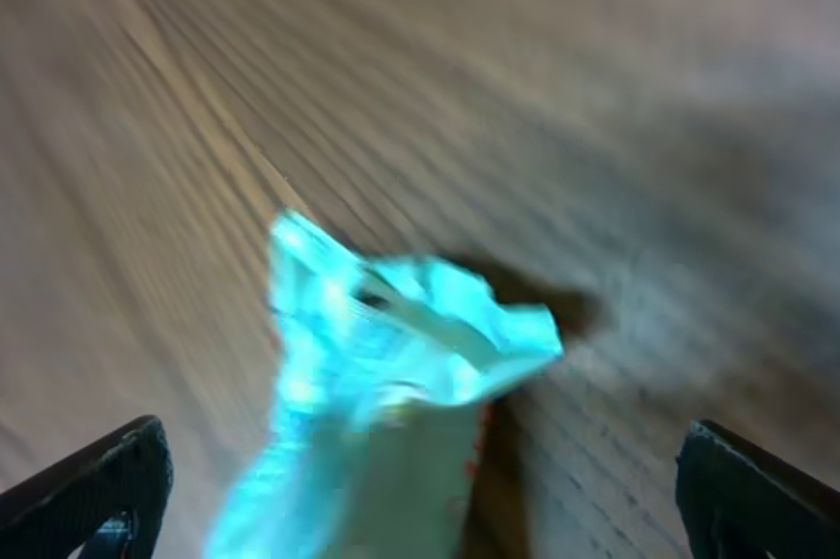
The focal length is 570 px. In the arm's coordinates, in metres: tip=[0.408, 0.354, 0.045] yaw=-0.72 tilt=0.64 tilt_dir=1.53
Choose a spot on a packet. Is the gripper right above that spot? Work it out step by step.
Packet: pixel (373, 392)
Going straight down, the gripper lands at: (489, 402)
Offset right in the image ≈ -0.020 m
Offset up in the image ≈ 0.004 m
Image right, in the arm's axes = (cos(yaw), sin(yaw)) = (cos(-0.72), sin(-0.72)) = (0.752, -0.659)
Image up, in the arm's axes = (-sin(yaw), cos(yaw)) = (0.659, 0.752)
Move = offset right * image right + offset up * image up = -0.020 * (0.752, -0.659) + 0.004 * (0.659, 0.752) = (-0.012, 0.016) m
Goal = tip + move = (0.408, 0.354) + (-0.012, 0.016) = (0.396, 0.370) m
Length of the move = sqrt((-0.012)^2 + 0.016^2) = 0.02000 m
Lined up (within 0.02 m)? 0.02000 >= 0.02, so no
